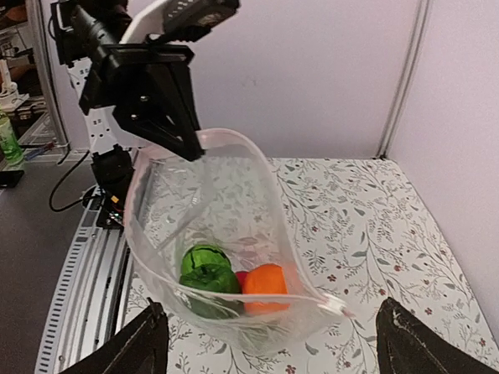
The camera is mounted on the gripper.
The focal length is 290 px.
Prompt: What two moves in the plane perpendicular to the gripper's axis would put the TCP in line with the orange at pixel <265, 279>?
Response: It's 0.4 centimetres left and 16.7 centimetres down in the gripper's frame.

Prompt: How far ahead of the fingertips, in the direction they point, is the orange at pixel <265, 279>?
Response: Close to 17.5 centimetres.

